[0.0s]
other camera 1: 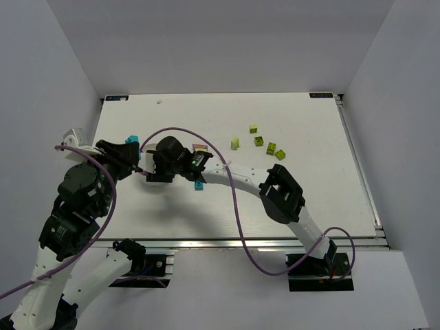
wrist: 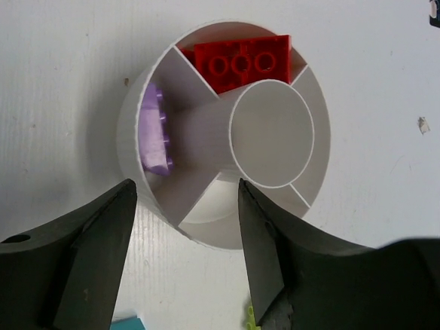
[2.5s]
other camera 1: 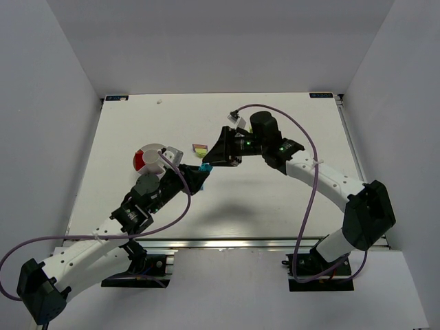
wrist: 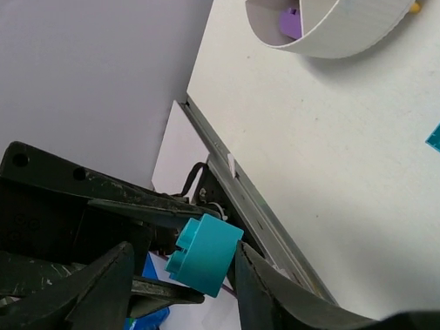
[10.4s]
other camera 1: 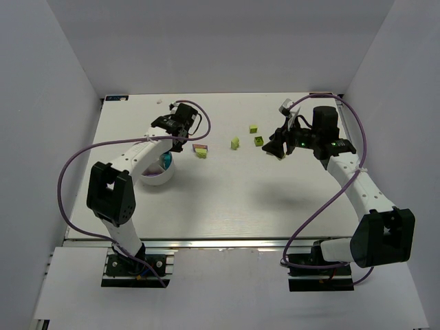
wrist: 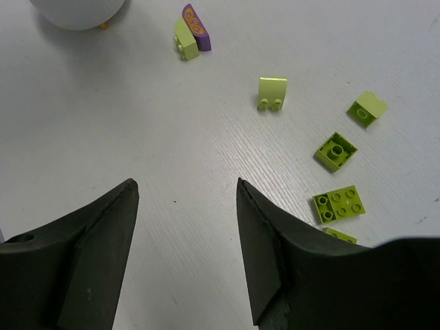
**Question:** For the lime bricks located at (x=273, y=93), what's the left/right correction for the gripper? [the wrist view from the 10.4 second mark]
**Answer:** Looks like 93 millimeters right.

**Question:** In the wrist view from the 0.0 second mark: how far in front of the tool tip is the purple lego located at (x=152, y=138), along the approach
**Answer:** Looks like 47 millimeters.

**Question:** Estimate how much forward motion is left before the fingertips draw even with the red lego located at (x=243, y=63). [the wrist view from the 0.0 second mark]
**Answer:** About 92 millimeters.

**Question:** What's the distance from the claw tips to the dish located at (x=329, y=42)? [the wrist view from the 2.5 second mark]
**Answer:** Approximately 239 millimeters.

